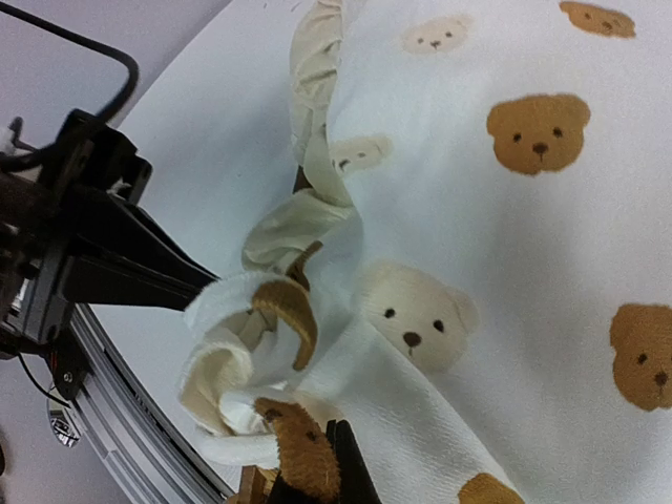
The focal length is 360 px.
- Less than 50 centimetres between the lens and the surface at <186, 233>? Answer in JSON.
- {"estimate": true}
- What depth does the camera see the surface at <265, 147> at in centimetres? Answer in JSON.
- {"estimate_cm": 39.2}
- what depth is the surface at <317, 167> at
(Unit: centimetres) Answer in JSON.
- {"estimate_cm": 21.2}
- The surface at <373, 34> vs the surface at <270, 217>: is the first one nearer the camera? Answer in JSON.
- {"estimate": true}
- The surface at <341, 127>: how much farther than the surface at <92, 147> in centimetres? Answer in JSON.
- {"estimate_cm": 3.9}
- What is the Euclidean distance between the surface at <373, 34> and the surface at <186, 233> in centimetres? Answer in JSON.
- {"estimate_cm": 30.0}
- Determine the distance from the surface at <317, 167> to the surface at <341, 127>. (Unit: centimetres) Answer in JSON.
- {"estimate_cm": 4.4}
